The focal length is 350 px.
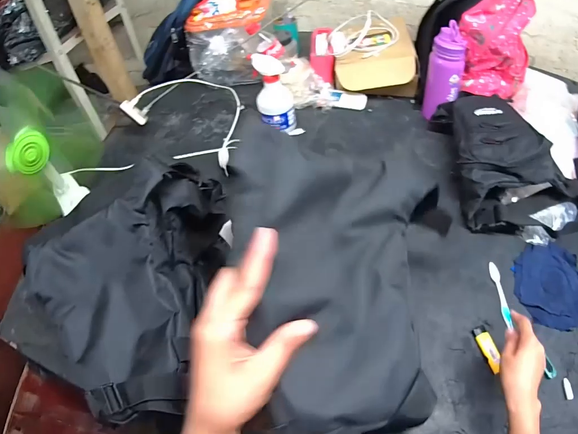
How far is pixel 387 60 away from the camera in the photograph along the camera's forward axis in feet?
2.507

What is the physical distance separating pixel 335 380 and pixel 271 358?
54mm

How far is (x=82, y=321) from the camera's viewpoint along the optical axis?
35.2cm

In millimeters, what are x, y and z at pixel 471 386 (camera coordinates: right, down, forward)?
(272, 249, 417)

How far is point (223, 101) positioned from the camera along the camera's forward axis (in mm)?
886

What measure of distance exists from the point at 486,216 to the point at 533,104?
39.3cm

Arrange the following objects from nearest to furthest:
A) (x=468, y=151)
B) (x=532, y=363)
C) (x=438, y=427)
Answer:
(x=532, y=363) < (x=438, y=427) < (x=468, y=151)

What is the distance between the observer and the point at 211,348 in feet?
0.700

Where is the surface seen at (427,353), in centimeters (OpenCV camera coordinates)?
(20.4, 20.0, 45.4)

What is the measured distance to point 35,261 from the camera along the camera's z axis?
349 mm

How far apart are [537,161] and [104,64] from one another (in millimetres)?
1231

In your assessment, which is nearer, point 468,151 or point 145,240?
point 145,240

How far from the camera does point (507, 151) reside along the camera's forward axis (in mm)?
533

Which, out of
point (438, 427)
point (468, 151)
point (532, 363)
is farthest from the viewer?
point (468, 151)

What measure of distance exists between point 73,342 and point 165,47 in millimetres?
814

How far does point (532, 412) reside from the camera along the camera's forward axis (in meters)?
0.294

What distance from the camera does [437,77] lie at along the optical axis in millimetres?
671

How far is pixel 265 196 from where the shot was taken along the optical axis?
25.3cm

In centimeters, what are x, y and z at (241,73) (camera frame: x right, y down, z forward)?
(-13.5, -40.0, 90.5)

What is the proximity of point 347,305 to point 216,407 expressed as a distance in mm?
128

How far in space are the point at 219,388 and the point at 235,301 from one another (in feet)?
0.207
